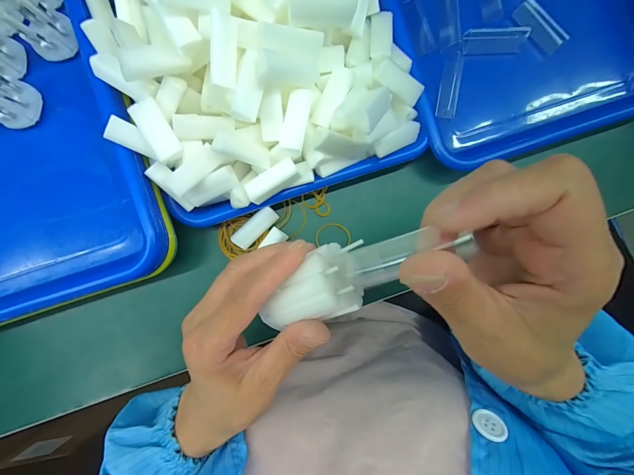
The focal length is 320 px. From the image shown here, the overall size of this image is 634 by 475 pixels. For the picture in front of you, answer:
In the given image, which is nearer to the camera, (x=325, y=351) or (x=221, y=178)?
(x=221, y=178)

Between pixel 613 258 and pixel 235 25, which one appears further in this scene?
pixel 235 25

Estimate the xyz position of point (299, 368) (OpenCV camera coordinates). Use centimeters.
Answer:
(-1.6, 11.6, 28.0)

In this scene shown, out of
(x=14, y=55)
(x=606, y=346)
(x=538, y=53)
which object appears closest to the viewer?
(x=606, y=346)

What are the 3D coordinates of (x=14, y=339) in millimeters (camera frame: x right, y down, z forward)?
(-289, 97, 302)

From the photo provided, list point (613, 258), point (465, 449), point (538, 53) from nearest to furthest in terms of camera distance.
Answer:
point (613, 258), point (465, 449), point (538, 53)

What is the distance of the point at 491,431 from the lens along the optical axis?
0.193m

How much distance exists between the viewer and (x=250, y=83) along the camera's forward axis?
0.217 metres

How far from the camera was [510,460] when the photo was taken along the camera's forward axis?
0.582ft

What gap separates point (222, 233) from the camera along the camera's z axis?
0.304 m

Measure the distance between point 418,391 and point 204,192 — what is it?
0.729 feet

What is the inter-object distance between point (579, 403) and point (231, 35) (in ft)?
1.005

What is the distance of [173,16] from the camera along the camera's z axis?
0.210m

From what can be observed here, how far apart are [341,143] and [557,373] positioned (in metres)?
0.193

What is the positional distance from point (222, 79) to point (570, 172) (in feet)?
0.666

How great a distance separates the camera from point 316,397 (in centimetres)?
23.6

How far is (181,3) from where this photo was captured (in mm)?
208

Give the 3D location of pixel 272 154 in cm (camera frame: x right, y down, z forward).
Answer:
(-3.6, -6.8, 26.0)

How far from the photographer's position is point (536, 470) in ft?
0.568

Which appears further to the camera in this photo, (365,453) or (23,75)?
(23,75)

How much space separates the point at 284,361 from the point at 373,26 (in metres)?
0.275

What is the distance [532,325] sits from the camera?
0.129 meters

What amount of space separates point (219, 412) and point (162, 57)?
0.787 feet
